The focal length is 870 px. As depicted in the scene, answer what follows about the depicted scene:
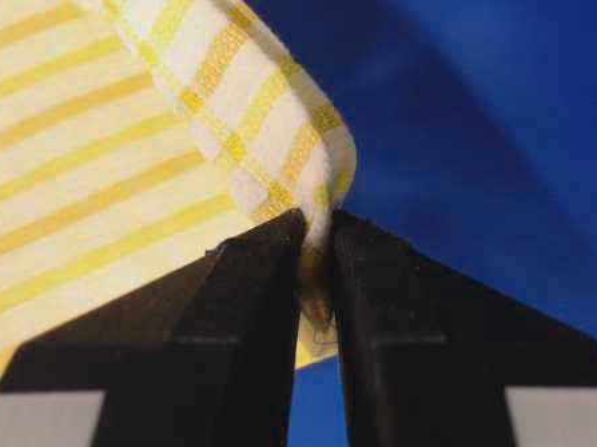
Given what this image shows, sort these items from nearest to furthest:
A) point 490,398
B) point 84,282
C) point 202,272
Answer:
point 490,398 → point 202,272 → point 84,282

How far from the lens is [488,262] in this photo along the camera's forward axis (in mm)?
213

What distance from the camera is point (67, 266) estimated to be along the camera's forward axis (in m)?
0.203

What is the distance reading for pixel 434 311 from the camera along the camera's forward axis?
9.6 cm

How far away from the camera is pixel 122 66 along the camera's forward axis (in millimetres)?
208

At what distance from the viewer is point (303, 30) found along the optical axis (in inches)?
8.98

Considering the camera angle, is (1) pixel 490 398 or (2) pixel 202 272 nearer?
(1) pixel 490 398

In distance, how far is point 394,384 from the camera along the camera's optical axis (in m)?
0.080

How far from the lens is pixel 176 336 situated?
88mm

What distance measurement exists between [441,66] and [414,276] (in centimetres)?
12.4

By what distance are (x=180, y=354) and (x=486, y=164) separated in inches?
5.85

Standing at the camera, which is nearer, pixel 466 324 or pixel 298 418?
pixel 466 324

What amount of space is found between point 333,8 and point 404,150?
0.141 feet

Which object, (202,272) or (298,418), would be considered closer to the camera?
(202,272)

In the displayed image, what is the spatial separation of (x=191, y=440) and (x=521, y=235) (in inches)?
6.19

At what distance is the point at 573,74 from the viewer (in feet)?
0.720

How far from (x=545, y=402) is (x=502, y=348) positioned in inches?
0.43

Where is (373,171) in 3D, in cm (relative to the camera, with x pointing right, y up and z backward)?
(1.9, 1.3, -21.9)

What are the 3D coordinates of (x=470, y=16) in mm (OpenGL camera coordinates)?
(45, 54, -224)

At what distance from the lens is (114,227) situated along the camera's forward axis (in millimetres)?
203

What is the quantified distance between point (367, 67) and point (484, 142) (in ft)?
0.117

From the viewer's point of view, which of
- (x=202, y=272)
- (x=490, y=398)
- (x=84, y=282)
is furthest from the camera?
(x=84, y=282)

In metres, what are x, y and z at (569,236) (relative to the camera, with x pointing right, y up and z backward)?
(0.067, -0.003, -0.213)
